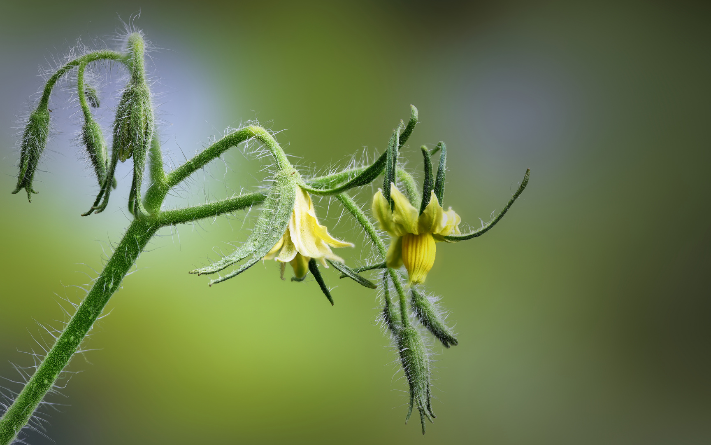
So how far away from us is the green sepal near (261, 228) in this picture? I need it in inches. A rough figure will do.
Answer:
~4 in
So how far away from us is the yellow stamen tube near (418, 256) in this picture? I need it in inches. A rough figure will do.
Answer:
~4 in
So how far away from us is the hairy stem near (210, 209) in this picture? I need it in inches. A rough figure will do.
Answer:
~4 in
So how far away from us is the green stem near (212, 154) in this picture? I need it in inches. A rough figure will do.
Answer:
~4 in
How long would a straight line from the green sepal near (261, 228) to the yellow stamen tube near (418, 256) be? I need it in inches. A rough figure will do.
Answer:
~1 in
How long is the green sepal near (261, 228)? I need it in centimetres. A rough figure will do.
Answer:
~2 cm
